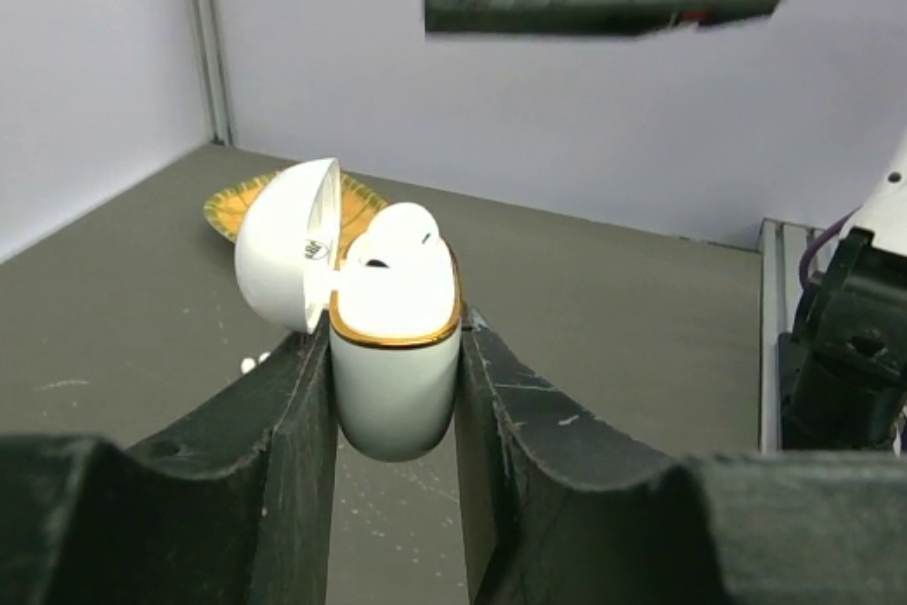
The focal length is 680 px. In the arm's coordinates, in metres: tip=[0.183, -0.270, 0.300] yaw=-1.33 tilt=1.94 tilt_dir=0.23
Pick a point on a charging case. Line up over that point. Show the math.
Charging case: pixel (389, 293)
Spot straight below the gripper: (396, 322)
Error right in the picture ≈ -0.001 m
Error up in the picture ≈ -0.028 m (measured in the arm's xy plane; from this camera angle, the point appears above the landing spot)
Picture right, in the arm's axes = (cos(yaw), sin(yaw)) = (cos(-1.33), sin(-1.33)) = (0.238, -0.971)
Picture up, in the arm's axes = (-sin(yaw), cos(yaw)) = (0.971, 0.238)
Move = error right × picture right + error up × picture up = -0.001 × (0.238, -0.971) + (-0.028) × (0.971, 0.238) = (-0.027, -0.006) m
New position = tip + move = (0.183, -0.270) + (-0.027, -0.006) = (0.156, -0.276) m
Length of the move = √((-0.027)² + (-0.006)²) = 0.028 m
Lined up before moving (within 0.02 m)? 0.028 ≥ 0.02, so no
